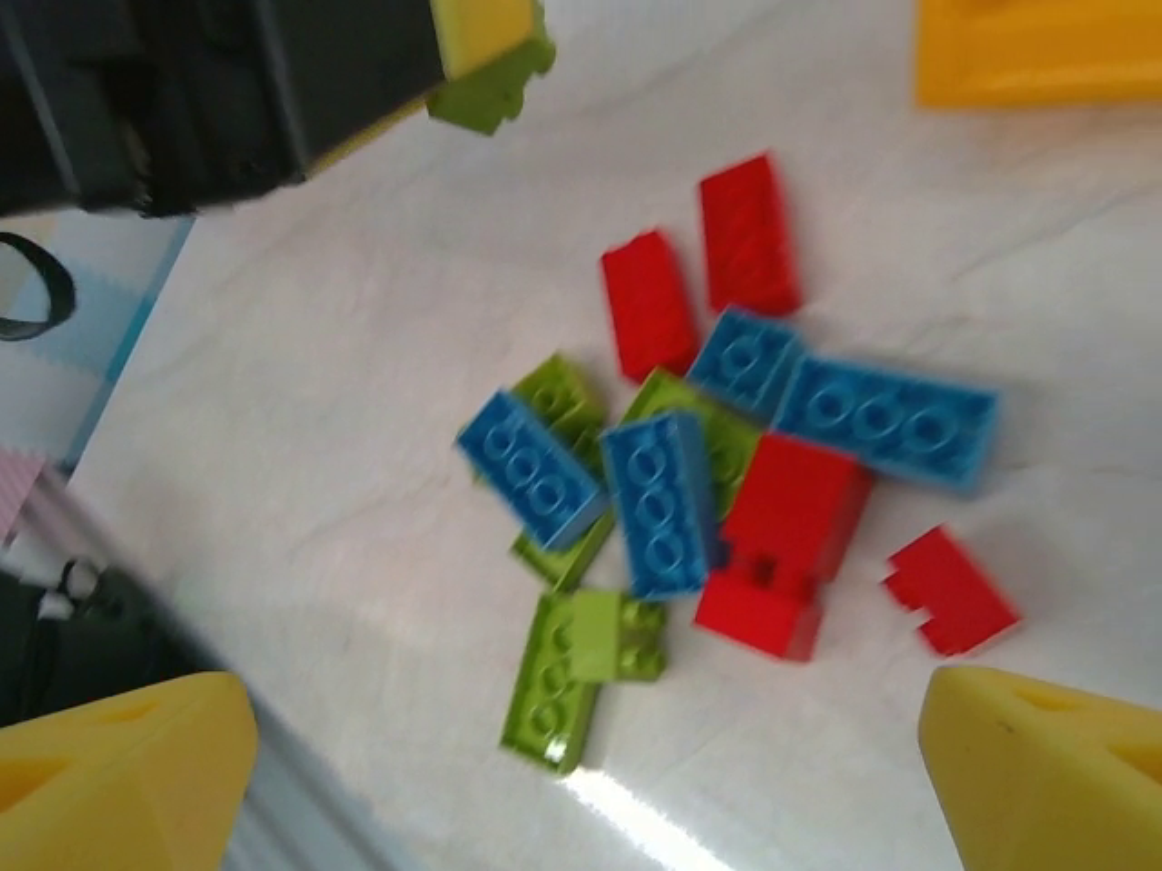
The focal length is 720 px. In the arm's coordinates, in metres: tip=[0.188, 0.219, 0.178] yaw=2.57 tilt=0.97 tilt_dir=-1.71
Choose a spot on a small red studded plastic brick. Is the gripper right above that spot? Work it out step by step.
Small red studded plastic brick: pixel (937, 579)
Going straight down, the gripper lands at: (862, 720)
Gap right in the picture ≈ 0.032 m
Gap up in the picture ≈ 0.036 m
Picture right, in the arm's axes = (cos(yaw), sin(yaw)) = (cos(2.57), sin(2.57)) = (-0.841, 0.541)
Picture up, in the arm's axes = (-sin(yaw), cos(yaw)) = (-0.541, -0.841)
Move = gap right · picture right + gap up · picture up = 0.032 · (-0.841, 0.541) + 0.036 · (-0.541, -0.841) = (-0.046, -0.013) m
Target = tip + move = (0.188, 0.219) + (-0.046, -0.013) = (0.142, 0.206) m
Distance to move = √((-0.046)² + (-0.013)²) = 0.048 m
Lined up (within 0.02 m)? 0.048 ≥ 0.02, so no
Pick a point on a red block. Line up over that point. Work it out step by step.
Red block: pixel (656, 331)
Going straight down, the gripper lands at: (862, 720)
Gap right in the picture ≈ -0.055 m
Gap up in the picture ≈ 0.150 m
Picture right, in the arm's axes = (cos(yaw), sin(yaw)) = (cos(2.57), sin(2.57)) = (-0.841, 0.541)
Picture up, in the arm's axes = (-sin(yaw), cos(yaw)) = (-0.541, -0.841)
Move = gap right · picture right + gap up · picture up = -0.055 · (-0.841, 0.541) + 0.150 · (-0.541, -0.841) = (-0.035, -0.156) m
Target = tip + move = (0.188, 0.219) + (-0.035, -0.156) = (0.153, 0.063) m
Distance to move = √((-0.035)² + (-0.156)²) = 0.160 m
Lined up before moving (within 0.02 m)? 0.160 ≥ 0.02, so no
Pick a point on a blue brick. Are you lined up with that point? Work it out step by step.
Blue brick: pixel (558, 499)
Going straight down, the gripper lands at: (862, 720)
Gap right in the picture ≈ -0.093 m
Gap up in the picture ≈ 0.080 m
Picture right, in the arm's axes = (cos(yaw), sin(yaw)) = (cos(2.57), sin(2.57)) = (-0.841, 0.541)
Picture up, in the arm's axes = (-sin(yaw), cos(yaw)) = (-0.541, -0.841)
Move = gap right · picture right + gap up · picture up = -0.093 · (-0.841, 0.541) + 0.080 · (-0.541, -0.841) = (0.035, -0.118) m
Target = tip + move = (0.188, 0.219) + (0.035, -0.118) = (0.223, 0.101) m
Distance to move = √(0.035² + (-0.118)²) = 0.123 m
Lined up (within 0.02 m)? 0.123 ≥ 0.02, so no
